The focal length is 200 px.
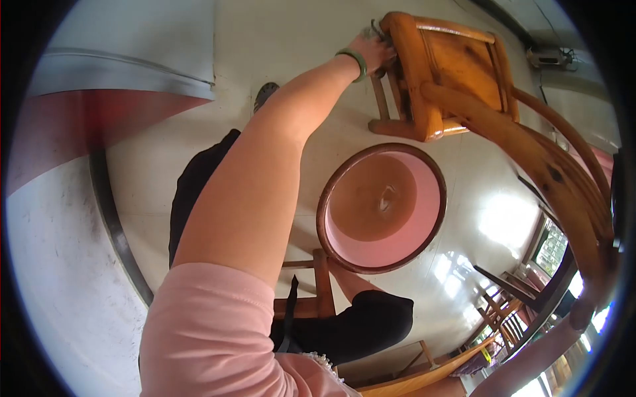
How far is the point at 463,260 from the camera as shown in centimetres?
188.6

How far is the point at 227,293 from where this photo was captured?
9.2 centimetres

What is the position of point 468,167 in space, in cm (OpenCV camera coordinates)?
(65.1, -13.6, 69.3)

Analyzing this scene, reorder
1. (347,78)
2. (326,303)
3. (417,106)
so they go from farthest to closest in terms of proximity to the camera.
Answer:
1. (326,303)
2. (417,106)
3. (347,78)

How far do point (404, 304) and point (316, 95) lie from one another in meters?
0.521

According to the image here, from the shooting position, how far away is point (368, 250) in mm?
622

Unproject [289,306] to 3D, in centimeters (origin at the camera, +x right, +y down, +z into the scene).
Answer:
(-6.5, 25.3, 43.0)

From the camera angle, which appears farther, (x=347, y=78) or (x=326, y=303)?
(x=326, y=303)

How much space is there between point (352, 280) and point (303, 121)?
547 millimetres

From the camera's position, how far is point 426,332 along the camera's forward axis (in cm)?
113.7

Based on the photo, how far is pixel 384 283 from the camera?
0.860 m

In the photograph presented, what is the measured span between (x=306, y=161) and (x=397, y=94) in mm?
353

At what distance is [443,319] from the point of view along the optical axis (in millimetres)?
1170

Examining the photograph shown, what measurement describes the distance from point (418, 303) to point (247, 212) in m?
1.255

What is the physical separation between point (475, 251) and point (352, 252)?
0.800 metres

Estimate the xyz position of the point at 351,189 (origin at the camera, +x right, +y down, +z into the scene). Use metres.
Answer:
(0.114, -0.033, 0.662)

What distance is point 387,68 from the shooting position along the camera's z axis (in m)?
0.356

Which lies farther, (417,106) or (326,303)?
(326,303)

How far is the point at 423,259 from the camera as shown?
33.20 inches

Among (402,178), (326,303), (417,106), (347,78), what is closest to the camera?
(347,78)

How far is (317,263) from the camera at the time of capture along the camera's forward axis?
2.216 ft

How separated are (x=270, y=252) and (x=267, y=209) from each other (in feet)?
0.097
